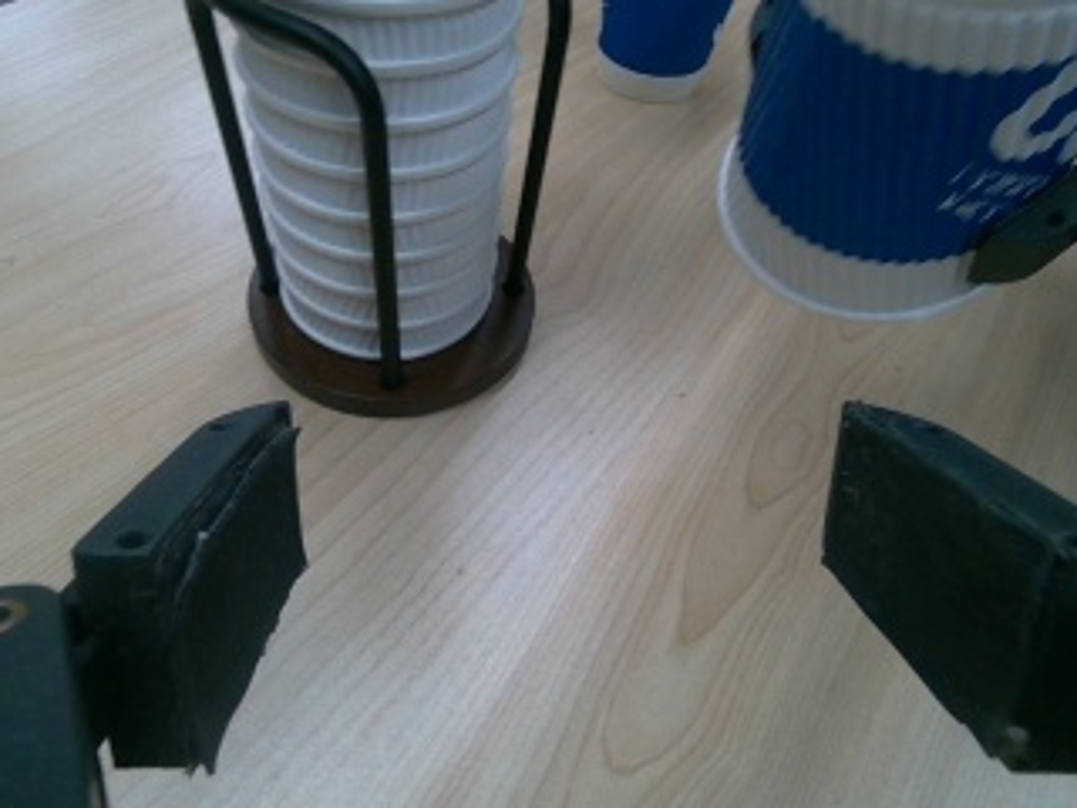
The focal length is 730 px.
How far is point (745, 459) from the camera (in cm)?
25.6
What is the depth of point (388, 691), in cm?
19.9
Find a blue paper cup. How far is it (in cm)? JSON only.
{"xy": [654, 38], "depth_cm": 37.0}
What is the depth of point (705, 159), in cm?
36.6
